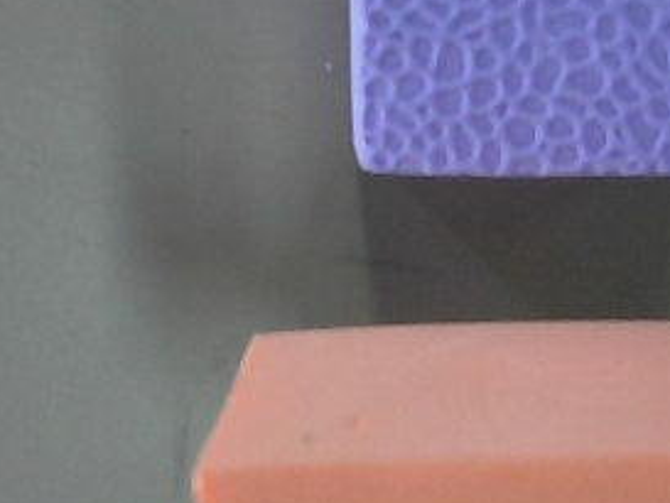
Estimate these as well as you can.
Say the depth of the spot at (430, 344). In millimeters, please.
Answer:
Looks like 151 mm.
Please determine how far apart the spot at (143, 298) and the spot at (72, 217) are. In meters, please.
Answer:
My estimate is 0.020 m.
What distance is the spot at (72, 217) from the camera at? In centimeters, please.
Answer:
Maybe 21.4 cm.
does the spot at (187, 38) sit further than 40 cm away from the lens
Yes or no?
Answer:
no
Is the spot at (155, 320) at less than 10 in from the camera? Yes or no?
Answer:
yes
